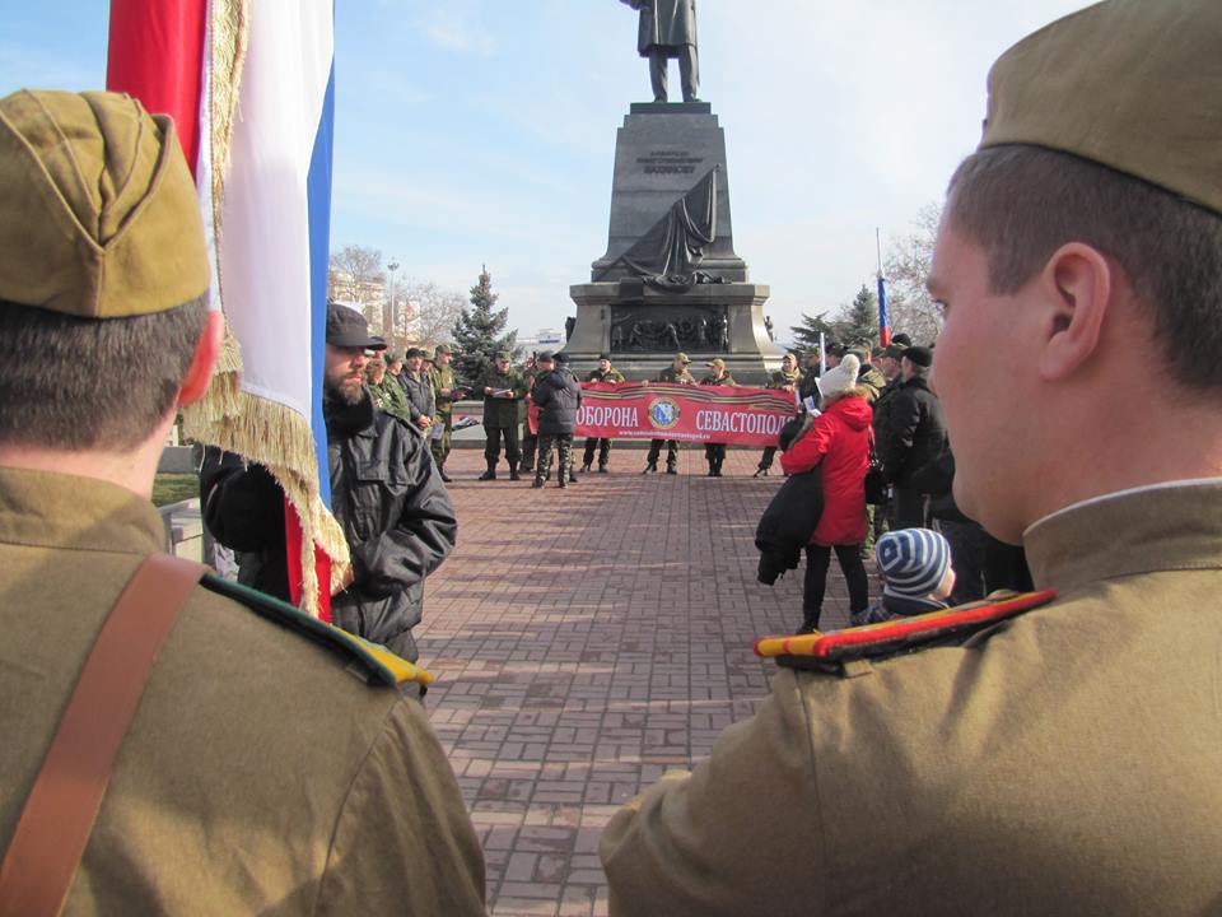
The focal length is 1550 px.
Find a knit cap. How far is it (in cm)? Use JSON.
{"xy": [912, 562], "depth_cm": 440.0}
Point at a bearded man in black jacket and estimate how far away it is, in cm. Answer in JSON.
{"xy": [378, 497], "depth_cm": 426.0}
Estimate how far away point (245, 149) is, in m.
3.400
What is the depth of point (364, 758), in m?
2.236
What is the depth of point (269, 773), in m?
2.206
